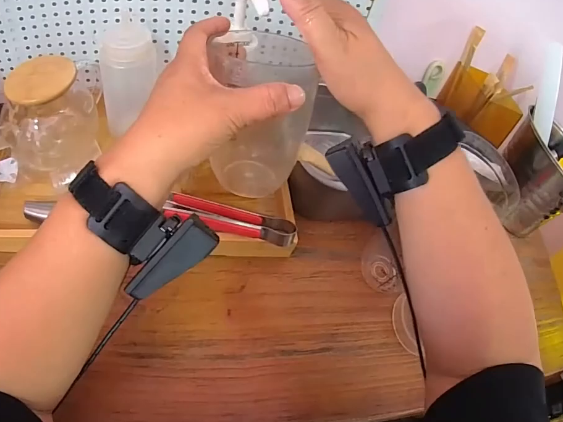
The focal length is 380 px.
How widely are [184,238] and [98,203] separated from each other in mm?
62

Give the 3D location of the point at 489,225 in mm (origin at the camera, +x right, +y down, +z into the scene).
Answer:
(146, 5, 235)

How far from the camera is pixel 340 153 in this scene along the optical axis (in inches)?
11.49

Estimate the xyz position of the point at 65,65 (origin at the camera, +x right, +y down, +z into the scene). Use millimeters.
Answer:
(-235, -178, 366)

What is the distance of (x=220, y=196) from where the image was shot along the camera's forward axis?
17.64 inches

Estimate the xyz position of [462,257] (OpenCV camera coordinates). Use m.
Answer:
(0.125, 0.027, 0.237)

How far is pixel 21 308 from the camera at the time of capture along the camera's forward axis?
7.21 inches

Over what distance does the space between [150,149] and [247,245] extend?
0.22m

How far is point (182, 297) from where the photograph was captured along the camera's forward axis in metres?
0.39

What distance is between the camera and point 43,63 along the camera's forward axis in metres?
0.36

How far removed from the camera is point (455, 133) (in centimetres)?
24.4

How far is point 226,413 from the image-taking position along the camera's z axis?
0.34 meters

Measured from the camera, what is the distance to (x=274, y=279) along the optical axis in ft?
1.44

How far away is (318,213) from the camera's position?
49.0 cm
